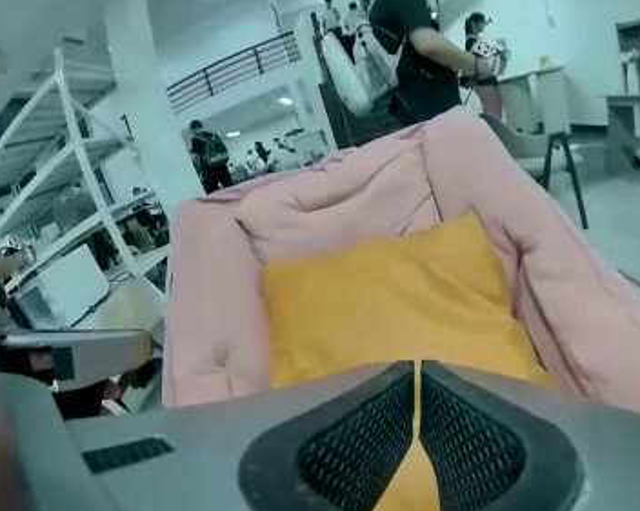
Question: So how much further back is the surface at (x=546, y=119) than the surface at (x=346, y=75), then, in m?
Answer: 0.795 meters.

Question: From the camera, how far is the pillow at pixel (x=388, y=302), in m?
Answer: 0.331 meters.

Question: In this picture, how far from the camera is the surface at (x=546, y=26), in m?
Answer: 1.598 meters.

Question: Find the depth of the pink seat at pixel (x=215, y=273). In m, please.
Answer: 0.476 meters.

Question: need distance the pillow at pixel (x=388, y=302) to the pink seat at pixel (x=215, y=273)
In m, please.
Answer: 0.293 meters.

